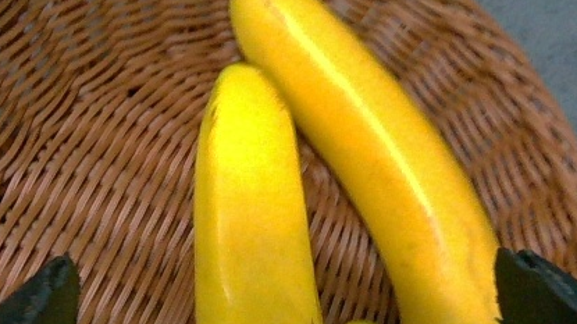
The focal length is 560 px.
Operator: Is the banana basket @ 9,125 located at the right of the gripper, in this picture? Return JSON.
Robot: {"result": false}
